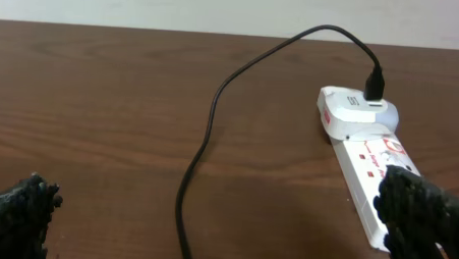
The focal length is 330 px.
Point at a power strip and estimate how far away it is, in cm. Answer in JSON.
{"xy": [358, 120], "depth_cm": 31.7}
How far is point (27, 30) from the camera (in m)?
0.60
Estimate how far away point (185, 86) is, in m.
0.46
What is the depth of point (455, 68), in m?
0.52
